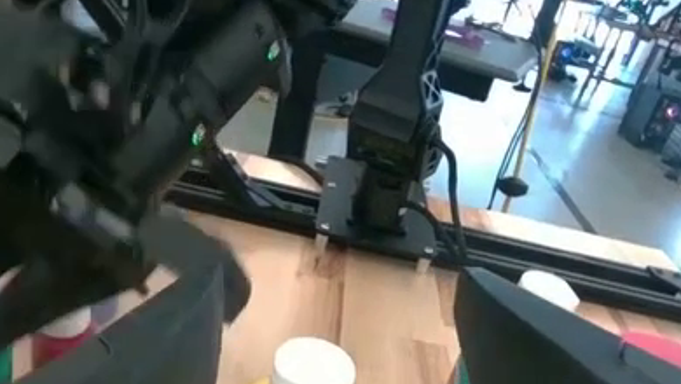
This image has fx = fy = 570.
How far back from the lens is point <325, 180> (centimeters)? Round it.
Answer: I'd say 66 cm.
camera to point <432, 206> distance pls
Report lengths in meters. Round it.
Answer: About 0.69 m.
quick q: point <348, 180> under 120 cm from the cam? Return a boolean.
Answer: true
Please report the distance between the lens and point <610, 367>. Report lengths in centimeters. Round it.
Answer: Roughly 7 cm from the viewpoint.
